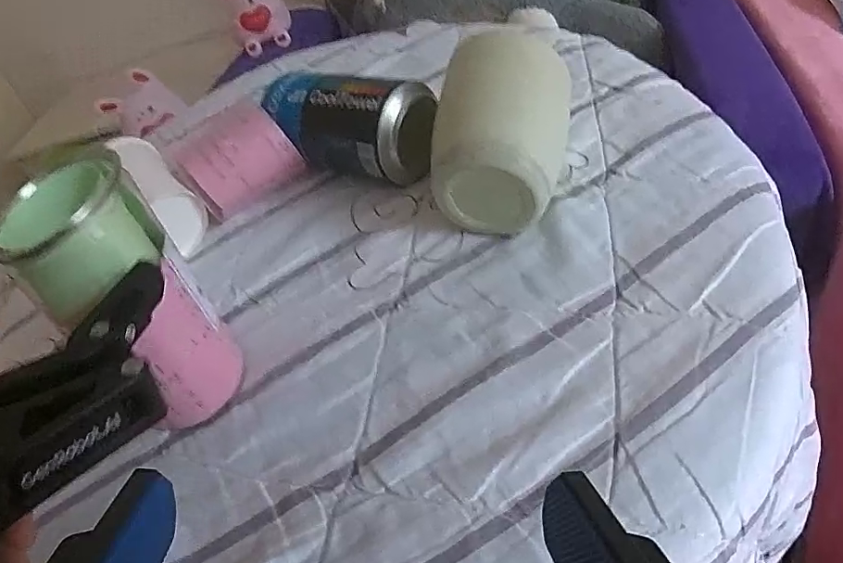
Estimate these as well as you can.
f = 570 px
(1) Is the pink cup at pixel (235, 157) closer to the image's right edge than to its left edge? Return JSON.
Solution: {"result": "no"}
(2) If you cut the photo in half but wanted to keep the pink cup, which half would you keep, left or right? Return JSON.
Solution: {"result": "left"}
